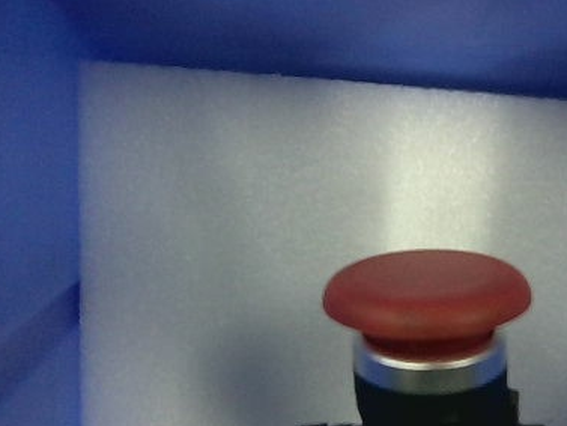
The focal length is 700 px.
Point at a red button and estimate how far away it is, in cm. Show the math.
Pixel: (421, 304)
Edges: (324, 304), (528, 304)
Span in the image = 528 - 324 = 204 px
True span ~ 4.1 cm
Depth = focal length * true span / span in the image = 700 * 4.1 / 204 = 14.1 cm
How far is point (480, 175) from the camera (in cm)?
16.9
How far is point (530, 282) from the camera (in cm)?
17.5
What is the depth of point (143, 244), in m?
0.168
